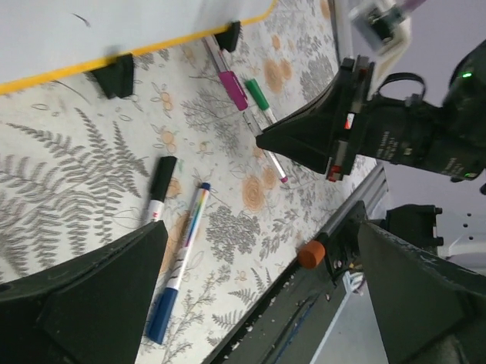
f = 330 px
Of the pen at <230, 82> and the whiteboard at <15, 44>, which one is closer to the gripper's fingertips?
whiteboard

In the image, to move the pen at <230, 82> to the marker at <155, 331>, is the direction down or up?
down

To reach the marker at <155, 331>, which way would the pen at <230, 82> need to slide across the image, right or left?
left

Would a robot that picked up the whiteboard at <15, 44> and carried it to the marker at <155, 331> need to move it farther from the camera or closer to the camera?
farther

